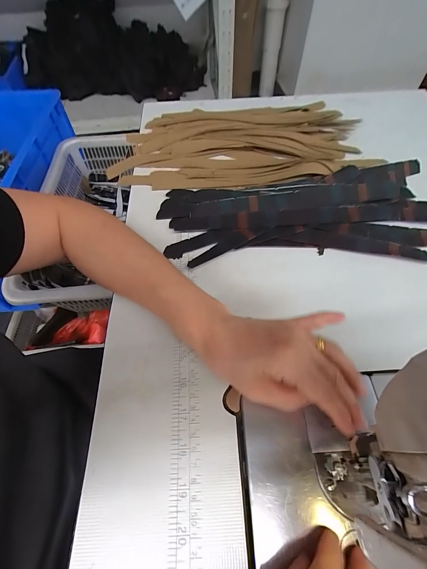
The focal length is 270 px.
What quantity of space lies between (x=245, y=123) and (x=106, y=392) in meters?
0.427

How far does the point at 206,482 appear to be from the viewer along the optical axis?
0.650 feet

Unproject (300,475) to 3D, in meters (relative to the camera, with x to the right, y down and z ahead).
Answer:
(0.065, 0.144, 0.199)

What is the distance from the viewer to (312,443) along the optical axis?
21.1cm

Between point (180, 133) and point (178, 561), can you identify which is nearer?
point (178, 561)

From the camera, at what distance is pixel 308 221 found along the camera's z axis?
1.058ft

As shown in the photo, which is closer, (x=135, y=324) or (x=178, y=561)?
(x=178, y=561)

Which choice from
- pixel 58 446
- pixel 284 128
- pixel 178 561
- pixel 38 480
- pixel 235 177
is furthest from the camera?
pixel 284 128

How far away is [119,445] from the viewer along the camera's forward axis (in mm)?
211

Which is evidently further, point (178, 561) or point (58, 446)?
point (58, 446)

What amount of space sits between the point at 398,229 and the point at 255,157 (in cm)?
21.7

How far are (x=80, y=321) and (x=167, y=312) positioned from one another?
793 millimetres

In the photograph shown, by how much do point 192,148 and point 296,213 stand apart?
0.641ft

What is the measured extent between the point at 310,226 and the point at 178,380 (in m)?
0.232

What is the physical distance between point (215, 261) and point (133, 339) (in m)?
0.120

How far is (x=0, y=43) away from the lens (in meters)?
1.520

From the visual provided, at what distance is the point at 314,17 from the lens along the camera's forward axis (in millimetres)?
1708

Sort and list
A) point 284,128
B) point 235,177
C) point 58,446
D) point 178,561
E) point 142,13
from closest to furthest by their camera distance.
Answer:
1. point 178,561
2. point 58,446
3. point 235,177
4. point 284,128
5. point 142,13

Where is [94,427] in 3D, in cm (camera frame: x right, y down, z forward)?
(-9.7, 11.7, 21.7)

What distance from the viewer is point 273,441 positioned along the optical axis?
0.214 metres

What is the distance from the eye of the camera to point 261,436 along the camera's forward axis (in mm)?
216

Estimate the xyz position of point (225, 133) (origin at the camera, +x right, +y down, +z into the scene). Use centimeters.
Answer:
(1.8, -23.5, 41.2)

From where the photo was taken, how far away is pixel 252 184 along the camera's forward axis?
368mm
